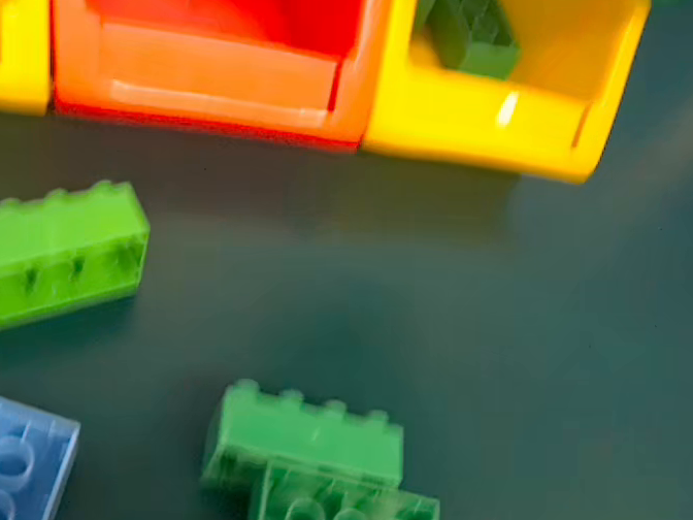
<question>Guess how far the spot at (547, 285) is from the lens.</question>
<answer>~339 mm.</answer>
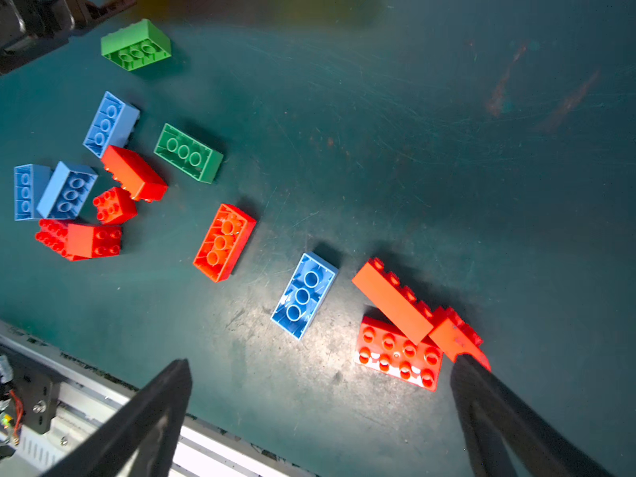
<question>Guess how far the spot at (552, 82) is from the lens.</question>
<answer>~204 mm.</answer>
